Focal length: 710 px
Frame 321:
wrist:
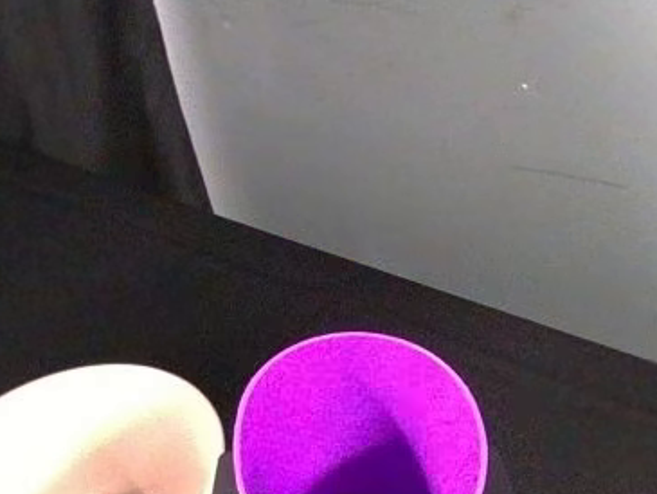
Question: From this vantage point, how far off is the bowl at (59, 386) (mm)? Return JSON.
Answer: {"value_mm": 340}

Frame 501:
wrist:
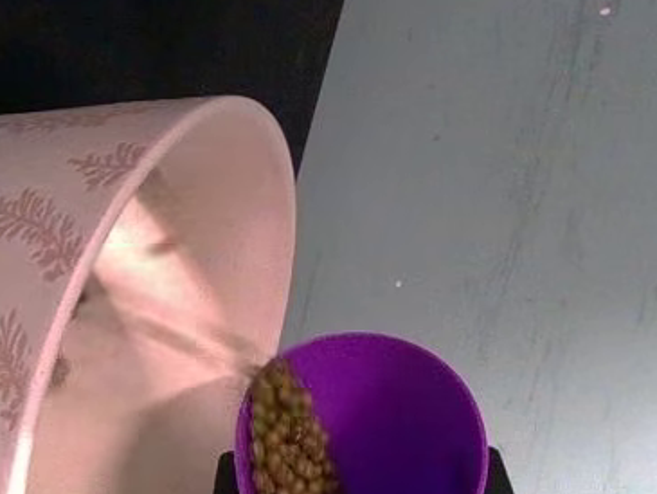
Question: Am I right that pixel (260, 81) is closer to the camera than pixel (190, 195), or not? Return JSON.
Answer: {"value": false}

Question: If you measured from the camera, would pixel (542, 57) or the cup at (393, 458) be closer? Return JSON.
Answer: {"value": "cup at (393, 458)"}

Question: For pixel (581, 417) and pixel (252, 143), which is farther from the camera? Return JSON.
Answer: {"value": "pixel (581, 417)"}

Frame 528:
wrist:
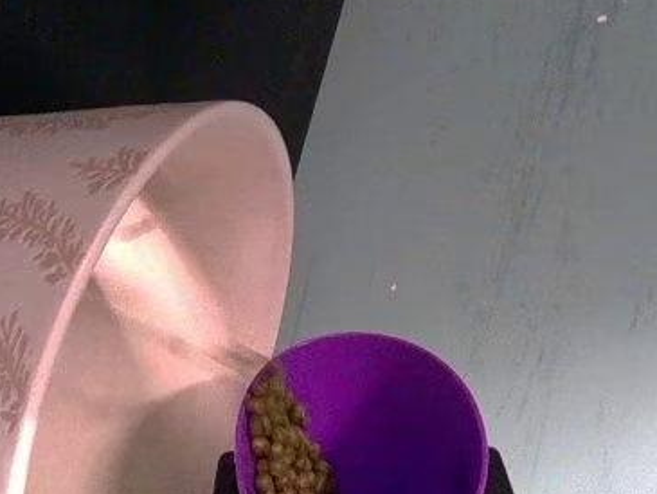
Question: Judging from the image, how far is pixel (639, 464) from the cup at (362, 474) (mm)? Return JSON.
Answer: {"value_mm": 598}

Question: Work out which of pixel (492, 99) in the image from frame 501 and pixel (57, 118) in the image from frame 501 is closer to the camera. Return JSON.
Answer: {"value": "pixel (57, 118) in the image from frame 501"}

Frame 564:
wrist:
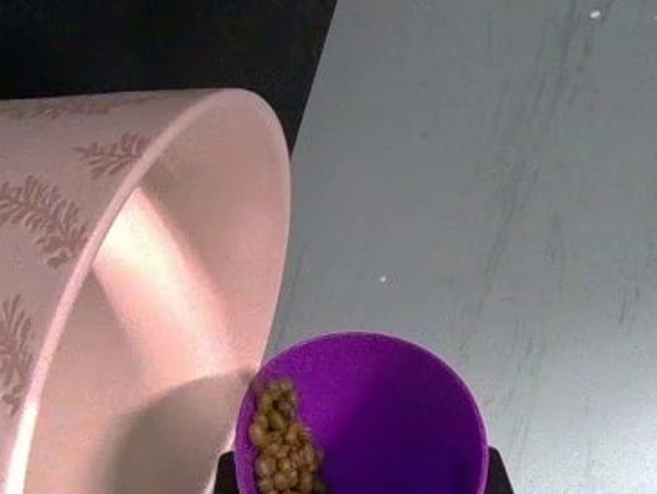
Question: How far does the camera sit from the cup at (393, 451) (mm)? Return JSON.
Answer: {"value_mm": 171}

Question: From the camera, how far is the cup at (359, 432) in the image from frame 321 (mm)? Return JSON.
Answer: {"value_mm": 171}

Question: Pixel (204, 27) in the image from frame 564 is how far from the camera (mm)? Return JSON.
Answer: {"value_mm": 301}

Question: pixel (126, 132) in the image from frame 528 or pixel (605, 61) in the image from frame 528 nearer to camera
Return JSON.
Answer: {"value": "pixel (126, 132) in the image from frame 528"}

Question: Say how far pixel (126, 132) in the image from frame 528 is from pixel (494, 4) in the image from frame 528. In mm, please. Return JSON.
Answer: {"value_mm": 689}

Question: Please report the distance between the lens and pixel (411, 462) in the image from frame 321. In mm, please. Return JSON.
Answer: {"value_mm": 171}

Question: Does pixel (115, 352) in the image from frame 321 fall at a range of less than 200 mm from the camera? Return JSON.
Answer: {"value": false}

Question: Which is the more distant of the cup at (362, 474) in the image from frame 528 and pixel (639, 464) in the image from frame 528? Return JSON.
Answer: {"value": "pixel (639, 464) in the image from frame 528"}

